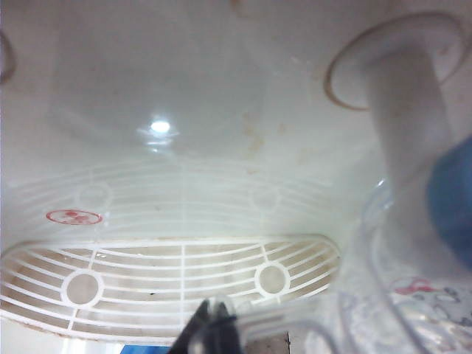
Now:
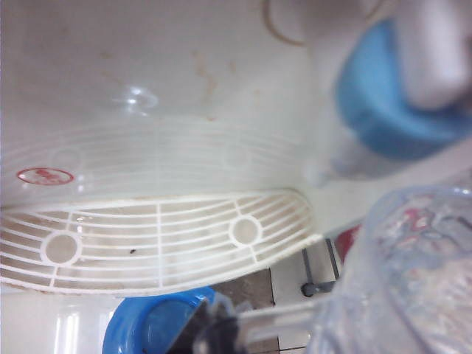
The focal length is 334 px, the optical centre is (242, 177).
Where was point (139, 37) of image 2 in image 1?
[190, 100]
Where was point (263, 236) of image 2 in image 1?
[291, 286]
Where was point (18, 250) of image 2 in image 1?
[38, 288]
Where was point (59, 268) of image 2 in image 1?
[78, 310]
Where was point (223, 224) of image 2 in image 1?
[249, 270]
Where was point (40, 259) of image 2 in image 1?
[60, 298]
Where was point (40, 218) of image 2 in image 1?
[63, 255]
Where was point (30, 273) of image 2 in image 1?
[49, 314]
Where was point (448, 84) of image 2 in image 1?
out of view
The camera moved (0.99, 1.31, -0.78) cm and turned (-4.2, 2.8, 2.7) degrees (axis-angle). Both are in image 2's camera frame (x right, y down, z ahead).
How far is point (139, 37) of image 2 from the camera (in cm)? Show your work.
Match in image 1: (190, 100)
Lens distortion: small
With the camera's turn undone = (190, 100) rotated by (4.2, -2.8, -2.7) degrees = (168, 76)
Shift in y = 76 − 37 = 39 px
Pixels from centre = 76 − 177 = -101 px
Depth = (focal length × move down − pixels from centre × move ahead) ÷ shift = (334 × 1.31 − (-101) × (-0.78)) ÷ 39 = (437.54 − 78.78) ÷ 39 = 358.76 ÷ 39 = 9.2 cm
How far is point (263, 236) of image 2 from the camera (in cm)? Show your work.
Match in image 1: (291, 286)
Lens distortion: small
With the camera's turn undone = (291, 286) rotated by (4.2, -2.8, -2.7) degrees = (278, 257)
Shift in y = 257 − 236 = 21 px
Pixels from centre = 257 − 177 = 80 px
Depth = (focal length × move down − pixels from centre × move ahead) ÷ shift = (334 × 1.31 − 80 × (-0.78)) ÷ 21 = (437.54 − (-62.4)) ÷ 21 = 499.94 ÷ 21 = 23.8 cm
